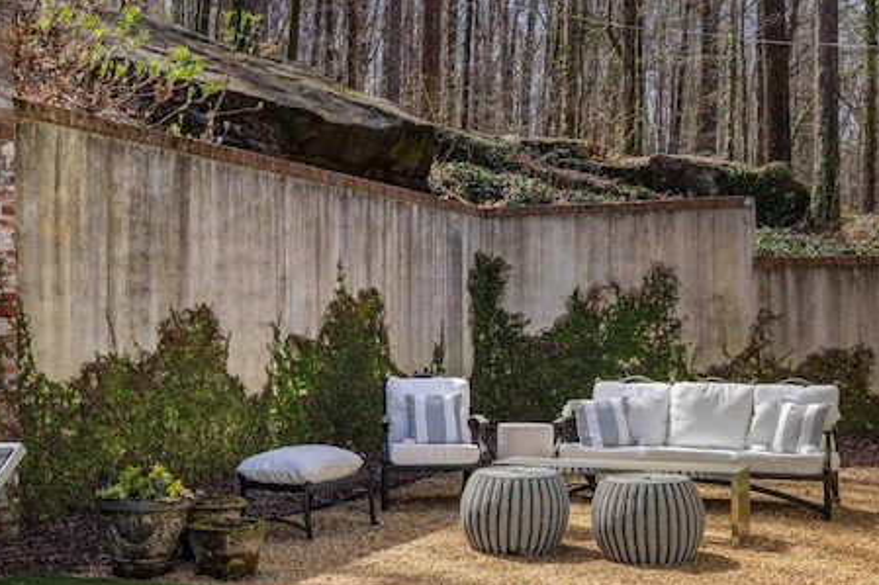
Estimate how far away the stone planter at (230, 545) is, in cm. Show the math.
Edge pixels: (187, 536), (264, 536)
True size ≈ 36.8 cm
Size in the image = 264 - 187 = 77 px
Focal length ≈ 1120 px
Distance from the camera = focal length · true size / size in the image = 1120 · 36.8 / 77 = 535.3 cm
